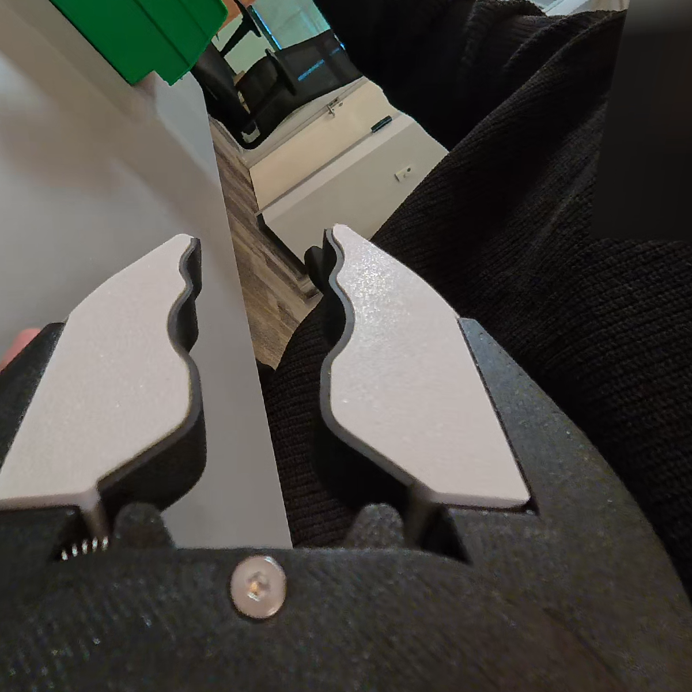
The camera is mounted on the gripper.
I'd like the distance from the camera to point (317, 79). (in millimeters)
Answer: Approx. 1998 millimeters
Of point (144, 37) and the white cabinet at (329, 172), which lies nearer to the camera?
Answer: Point (144, 37)
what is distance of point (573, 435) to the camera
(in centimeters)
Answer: Approx. 8.0 centimeters
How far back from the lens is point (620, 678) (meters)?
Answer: Approx. 0.058 meters
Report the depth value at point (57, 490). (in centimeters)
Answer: Approx. 6.2 centimeters
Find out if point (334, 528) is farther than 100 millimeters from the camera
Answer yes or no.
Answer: Yes
